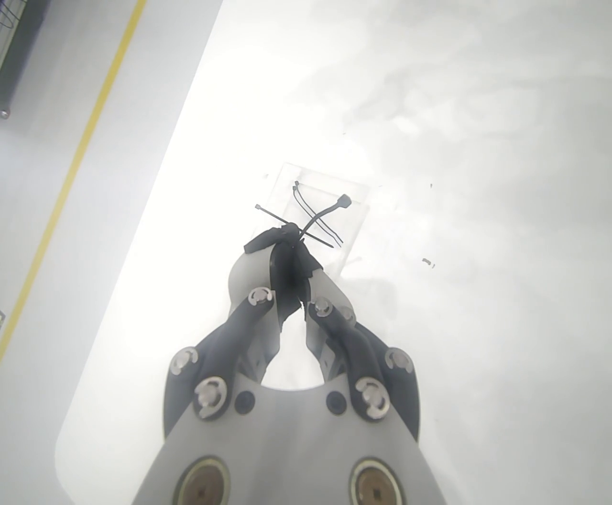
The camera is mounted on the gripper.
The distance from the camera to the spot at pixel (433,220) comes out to 0.210 metres.
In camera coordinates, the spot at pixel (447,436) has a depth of 0.186 metres.
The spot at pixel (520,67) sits 0.202 metres from the camera.
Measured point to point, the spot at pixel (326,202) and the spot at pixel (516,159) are 0.176 metres apart.
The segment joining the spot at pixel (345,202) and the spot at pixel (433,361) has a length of 0.175 metres.
